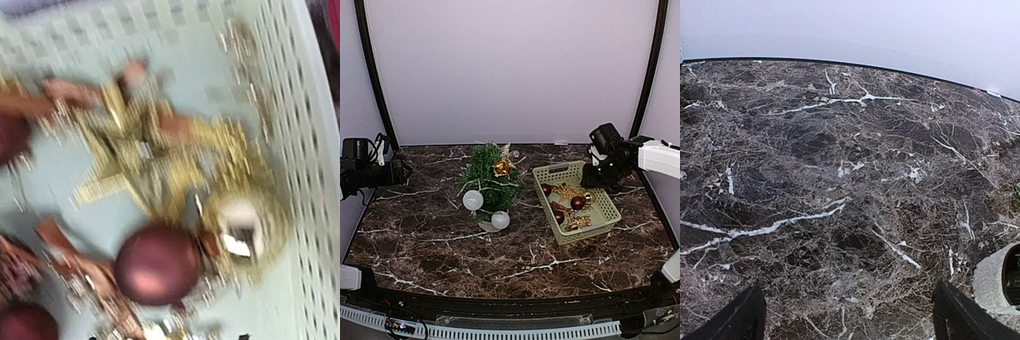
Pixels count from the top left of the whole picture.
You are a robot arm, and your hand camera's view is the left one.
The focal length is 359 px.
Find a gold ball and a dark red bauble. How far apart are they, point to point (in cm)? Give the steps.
Gold ball: pixel (245, 228), depth ≈ 17.0 cm
Dark red bauble: pixel (158, 265), depth ≈ 16.8 cm
Difference in the image plane ≈ 4.5 cm
Depth difference = 17.0 - 16.8 = 0.2 cm
Total distance = √(difference in the image plane² + depth difference²) = √(4.5² + 0.2²) = 4.5 cm
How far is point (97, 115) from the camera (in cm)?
21.5
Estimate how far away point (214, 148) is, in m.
0.206
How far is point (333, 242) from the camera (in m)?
0.132
